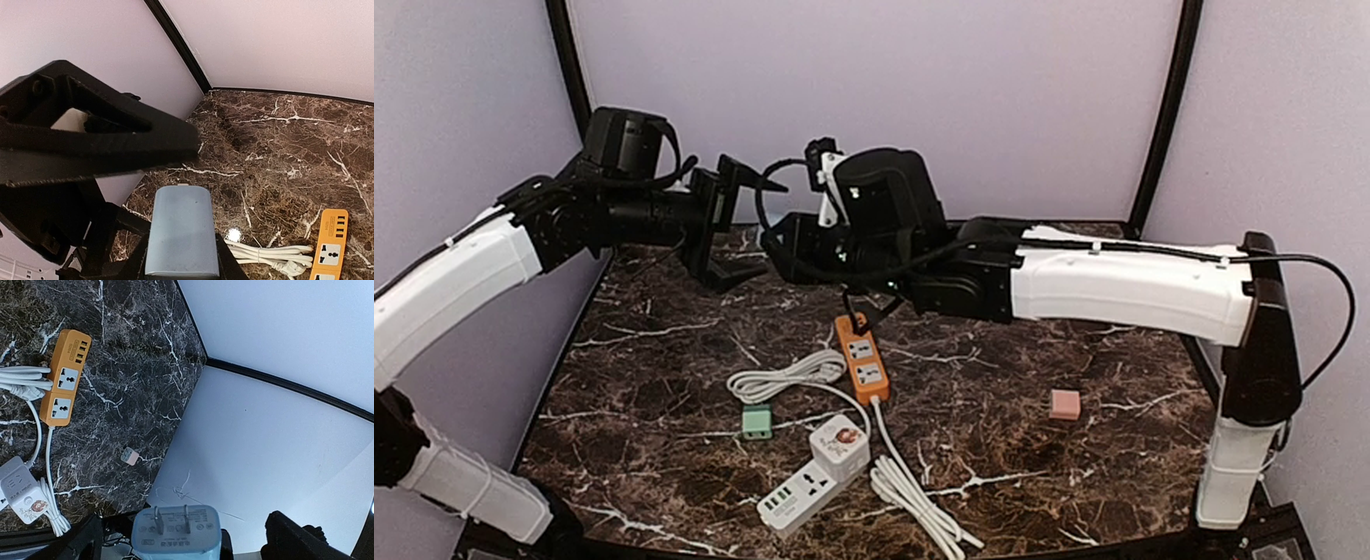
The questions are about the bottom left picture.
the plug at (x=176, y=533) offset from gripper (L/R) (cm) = left 0.5
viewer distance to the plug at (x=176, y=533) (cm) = 8.1
